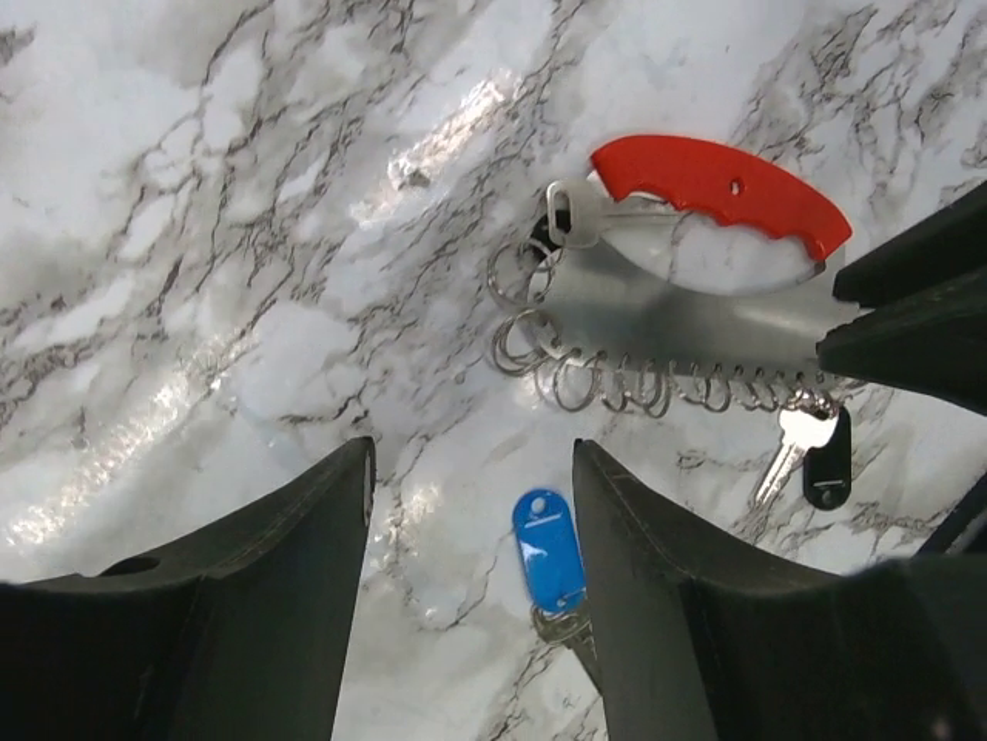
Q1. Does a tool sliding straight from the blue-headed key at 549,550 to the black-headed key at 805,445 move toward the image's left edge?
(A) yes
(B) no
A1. (B) no

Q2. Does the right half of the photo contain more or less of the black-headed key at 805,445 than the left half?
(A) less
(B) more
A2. (B) more

